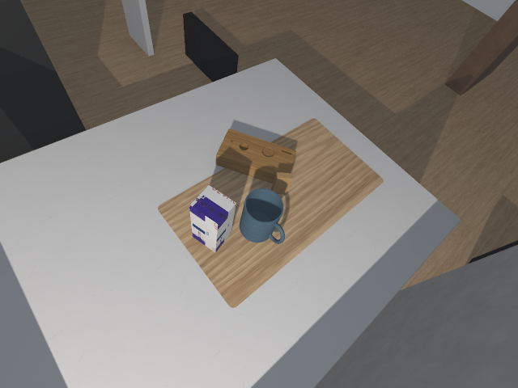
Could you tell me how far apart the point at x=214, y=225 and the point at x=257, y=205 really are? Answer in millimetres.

approx. 187 millimeters

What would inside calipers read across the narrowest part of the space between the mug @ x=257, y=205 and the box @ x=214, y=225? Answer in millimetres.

approx. 25 millimeters

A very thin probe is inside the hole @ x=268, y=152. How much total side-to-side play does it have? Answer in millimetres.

approx. 36 millimeters

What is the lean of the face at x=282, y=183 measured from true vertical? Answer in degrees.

approx. 0°

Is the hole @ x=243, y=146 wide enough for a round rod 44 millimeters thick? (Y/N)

N

